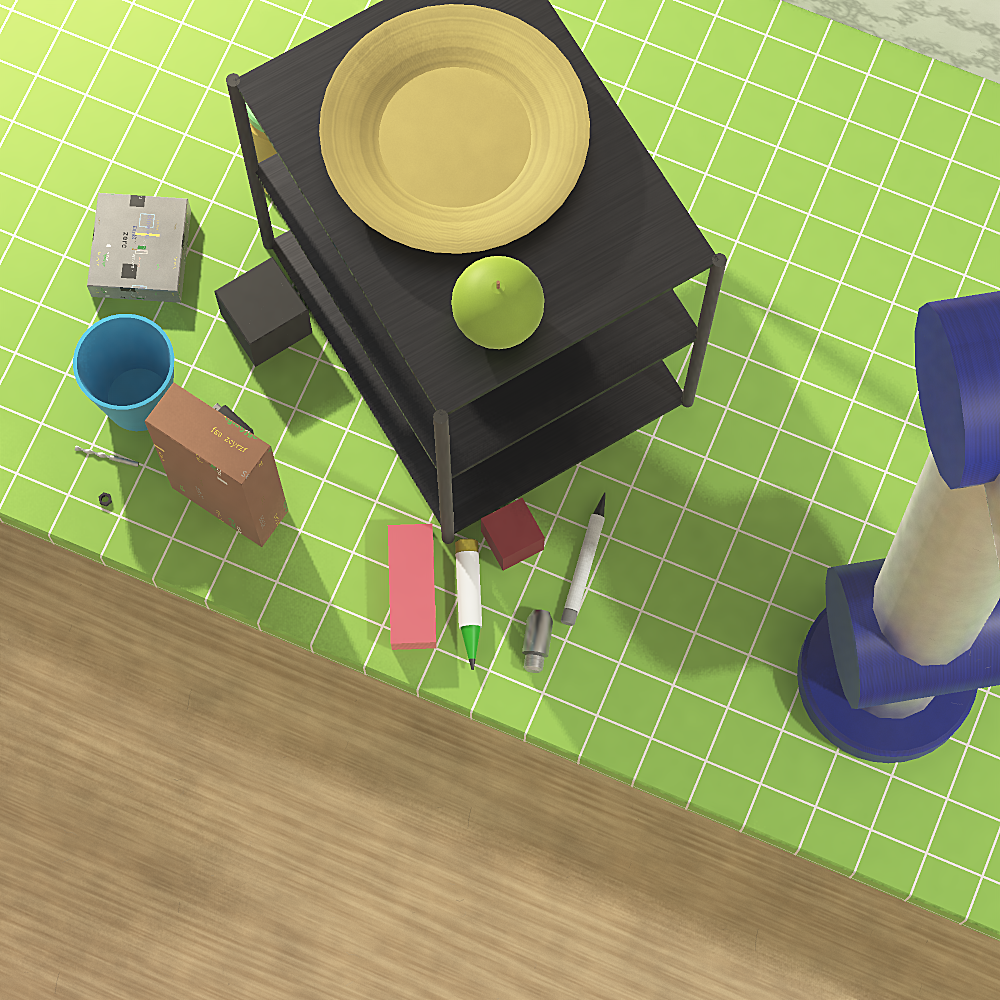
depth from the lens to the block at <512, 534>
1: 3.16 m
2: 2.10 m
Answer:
2: 2.10 m
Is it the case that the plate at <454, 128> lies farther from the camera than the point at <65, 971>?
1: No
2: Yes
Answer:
1: No
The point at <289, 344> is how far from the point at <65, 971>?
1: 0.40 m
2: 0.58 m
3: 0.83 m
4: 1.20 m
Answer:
3: 0.83 m
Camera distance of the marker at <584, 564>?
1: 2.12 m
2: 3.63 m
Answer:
1: 2.12 m
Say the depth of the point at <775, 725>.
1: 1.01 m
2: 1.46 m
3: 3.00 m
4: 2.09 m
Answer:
4: 2.09 m
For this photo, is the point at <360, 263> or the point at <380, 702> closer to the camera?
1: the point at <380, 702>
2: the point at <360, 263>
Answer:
2: the point at <360, 263>
